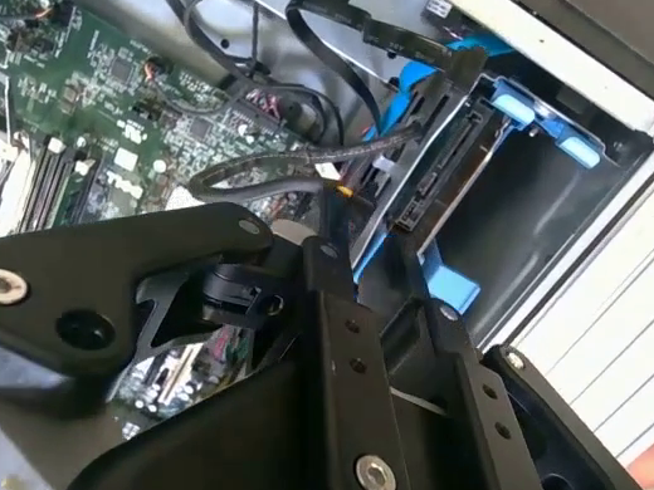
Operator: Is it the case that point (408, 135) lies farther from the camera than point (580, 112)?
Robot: Yep.
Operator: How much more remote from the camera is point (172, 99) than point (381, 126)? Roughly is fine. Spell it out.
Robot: Eight centimetres.
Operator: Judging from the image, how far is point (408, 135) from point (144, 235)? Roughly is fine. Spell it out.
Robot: Fifteen centimetres.
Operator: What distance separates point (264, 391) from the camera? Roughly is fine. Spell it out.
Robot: Eight centimetres.
